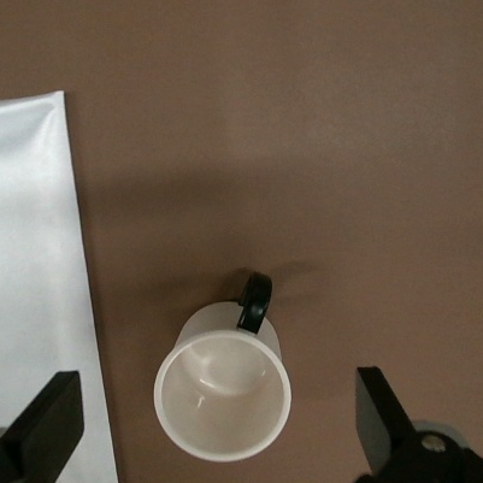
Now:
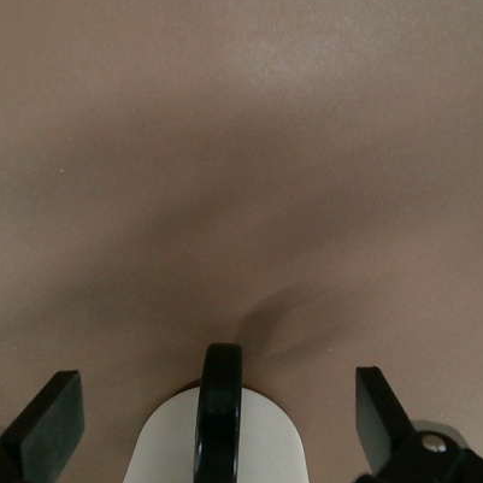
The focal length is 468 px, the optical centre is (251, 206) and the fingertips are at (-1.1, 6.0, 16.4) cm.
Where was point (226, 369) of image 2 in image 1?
[260, 293]
